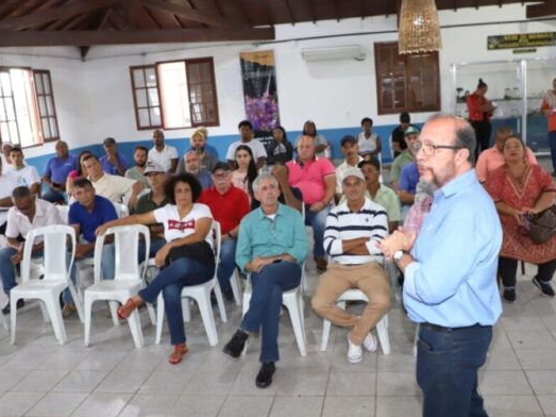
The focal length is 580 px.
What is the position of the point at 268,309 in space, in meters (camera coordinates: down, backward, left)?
(0.58, -3.32, 0.05)

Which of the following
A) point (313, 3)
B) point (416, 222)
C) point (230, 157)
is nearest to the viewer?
point (416, 222)

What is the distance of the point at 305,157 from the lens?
17.7 ft

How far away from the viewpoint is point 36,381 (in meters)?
3.48

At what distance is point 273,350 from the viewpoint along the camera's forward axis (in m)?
3.24

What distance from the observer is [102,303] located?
4.74 metres

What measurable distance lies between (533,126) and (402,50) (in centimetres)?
712

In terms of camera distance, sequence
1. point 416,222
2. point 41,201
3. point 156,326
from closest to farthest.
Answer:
point 416,222
point 156,326
point 41,201

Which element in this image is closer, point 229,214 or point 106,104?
point 229,214

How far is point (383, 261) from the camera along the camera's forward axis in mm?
3651

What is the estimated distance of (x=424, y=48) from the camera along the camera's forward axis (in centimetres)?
438

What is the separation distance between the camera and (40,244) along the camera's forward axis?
457cm

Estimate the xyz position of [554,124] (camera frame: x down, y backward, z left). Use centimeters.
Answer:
(-131, -897, -435)

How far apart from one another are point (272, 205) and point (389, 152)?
26.4ft

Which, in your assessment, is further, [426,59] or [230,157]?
[426,59]

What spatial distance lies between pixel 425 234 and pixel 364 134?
7337mm

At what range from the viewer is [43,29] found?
1005 cm

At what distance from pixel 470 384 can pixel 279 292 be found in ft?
5.66

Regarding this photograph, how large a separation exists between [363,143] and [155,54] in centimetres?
521

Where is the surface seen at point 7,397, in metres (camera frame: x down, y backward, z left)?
(1.06, -3.30, 1.52)

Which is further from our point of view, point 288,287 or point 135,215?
point 135,215

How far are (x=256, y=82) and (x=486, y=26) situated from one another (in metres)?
4.38

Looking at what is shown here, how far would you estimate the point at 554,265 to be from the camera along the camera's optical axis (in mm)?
3986
